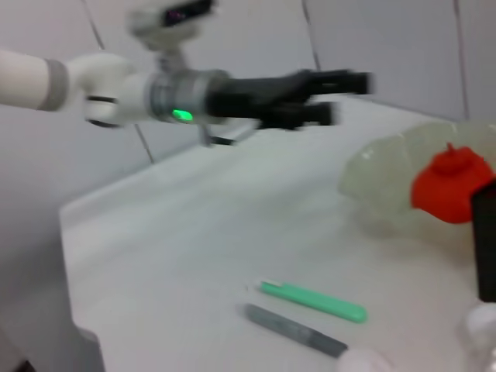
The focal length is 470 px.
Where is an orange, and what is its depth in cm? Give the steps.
Pixel: (450, 184)
Endpoints: (434, 215), (469, 148)
Apparent span = √((469 − 434)² + (215 − 148)²) = 76 px
Actual span ≈ 7.8 cm
Distance from the camera = focal length × actual span ÷ apparent span = 470 × 7.8 ÷ 76 = 48.2 cm
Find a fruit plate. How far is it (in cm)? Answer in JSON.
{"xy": [379, 179], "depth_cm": 58.6}
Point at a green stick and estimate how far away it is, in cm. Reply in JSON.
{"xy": [315, 301], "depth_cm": 45.4}
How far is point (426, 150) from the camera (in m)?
0.60
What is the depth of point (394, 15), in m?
0.73
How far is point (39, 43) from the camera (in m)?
0.80
